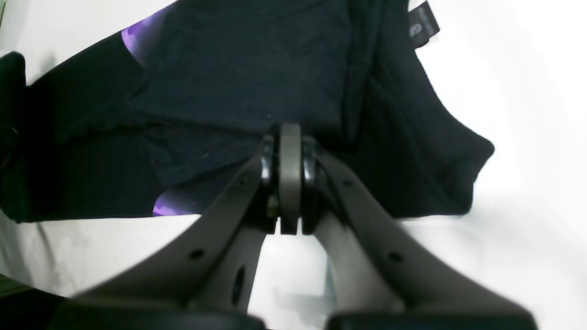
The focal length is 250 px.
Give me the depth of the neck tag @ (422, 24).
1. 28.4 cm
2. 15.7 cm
2
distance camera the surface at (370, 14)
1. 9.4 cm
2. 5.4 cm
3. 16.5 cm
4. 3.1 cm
3
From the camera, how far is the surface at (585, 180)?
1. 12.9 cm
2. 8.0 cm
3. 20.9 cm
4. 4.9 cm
1
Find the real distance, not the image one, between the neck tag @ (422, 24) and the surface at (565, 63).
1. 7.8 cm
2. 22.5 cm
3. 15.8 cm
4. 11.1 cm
1
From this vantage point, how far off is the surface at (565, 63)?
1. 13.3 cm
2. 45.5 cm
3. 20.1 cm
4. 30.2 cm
1
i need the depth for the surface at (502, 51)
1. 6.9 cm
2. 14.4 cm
2
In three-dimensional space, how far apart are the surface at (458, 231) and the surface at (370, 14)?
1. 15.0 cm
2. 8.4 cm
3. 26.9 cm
1
